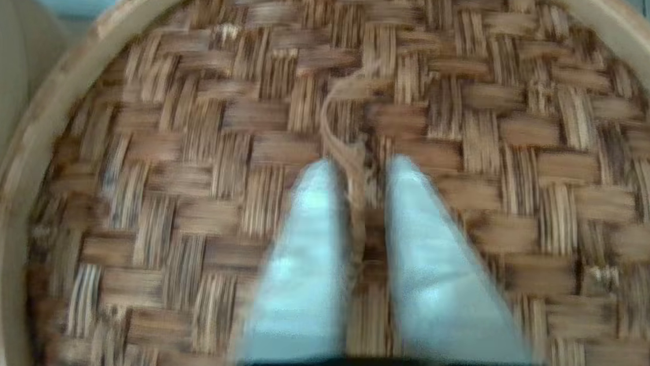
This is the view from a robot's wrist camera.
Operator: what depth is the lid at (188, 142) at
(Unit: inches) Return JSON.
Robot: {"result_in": 6.1}
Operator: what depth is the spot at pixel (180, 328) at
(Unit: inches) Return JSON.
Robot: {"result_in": 5.5}
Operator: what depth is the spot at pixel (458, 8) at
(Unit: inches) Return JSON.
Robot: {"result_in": 6.1}
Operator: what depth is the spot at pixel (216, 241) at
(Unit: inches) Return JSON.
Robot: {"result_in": 5.7}
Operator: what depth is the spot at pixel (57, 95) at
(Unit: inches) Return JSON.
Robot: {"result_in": 6.3}
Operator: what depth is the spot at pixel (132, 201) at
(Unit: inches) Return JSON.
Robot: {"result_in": 6.0}
